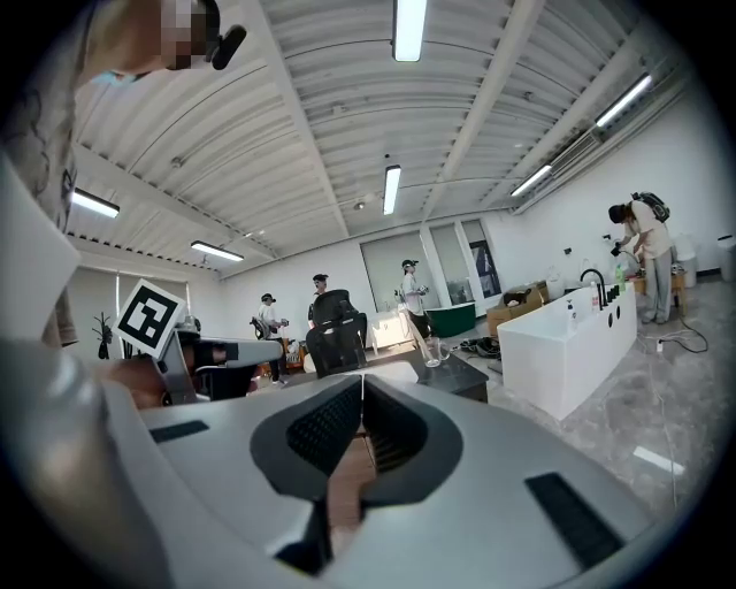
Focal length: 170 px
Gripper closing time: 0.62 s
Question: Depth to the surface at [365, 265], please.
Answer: about 4.09 meters

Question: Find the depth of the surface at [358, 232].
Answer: about 4.03 meters

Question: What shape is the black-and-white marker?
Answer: Square

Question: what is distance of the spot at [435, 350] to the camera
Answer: about 0.62 meters

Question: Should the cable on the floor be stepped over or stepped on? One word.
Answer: Over

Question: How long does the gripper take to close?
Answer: 0.62 s

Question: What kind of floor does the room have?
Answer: Shiny grey, marble-look floor

